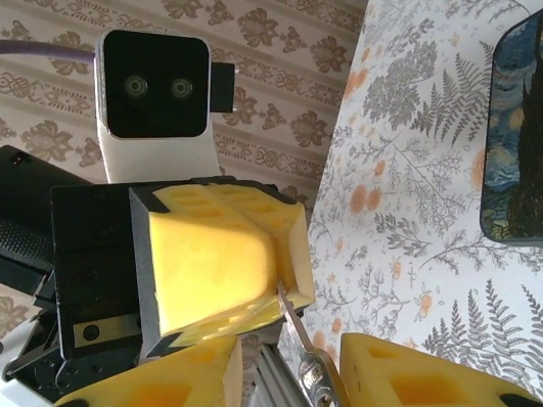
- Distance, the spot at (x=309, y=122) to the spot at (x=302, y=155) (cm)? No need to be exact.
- Straight line: 6 centimeters.
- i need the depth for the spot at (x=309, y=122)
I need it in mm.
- The depth is 729 millimeters.
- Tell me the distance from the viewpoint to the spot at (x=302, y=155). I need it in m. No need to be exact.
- Roughly 0.73 meters from the viewpoint.
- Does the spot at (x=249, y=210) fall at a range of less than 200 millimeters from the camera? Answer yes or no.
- yes
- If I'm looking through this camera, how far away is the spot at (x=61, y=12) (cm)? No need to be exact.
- Somewhere near 62 centimeters.
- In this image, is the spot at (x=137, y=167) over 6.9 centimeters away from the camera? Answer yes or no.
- yes
